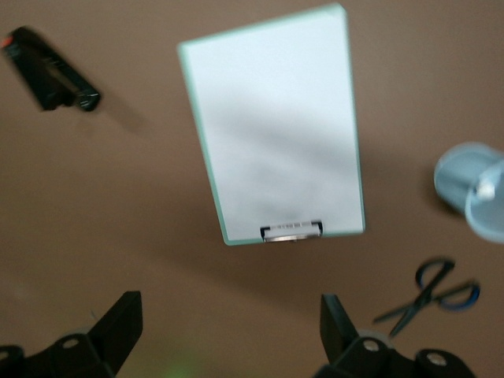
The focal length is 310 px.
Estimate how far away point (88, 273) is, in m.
0.568
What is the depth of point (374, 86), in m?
0.397
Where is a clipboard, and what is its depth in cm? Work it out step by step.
Pixel: (268, 83)
Endpoints: (261, 23), (285, 239)
Apparent span = sqrt((285 - 261)^2 + (239 - 23)^2) = 217 px
Real span: about 30.7 cm
Distance = focal length * real span / apparent span = 310 * 30.7 / 217 = 43.9 cm
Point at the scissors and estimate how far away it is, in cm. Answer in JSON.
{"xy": [426, 298], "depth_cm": 47.3}
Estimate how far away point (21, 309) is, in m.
0.626
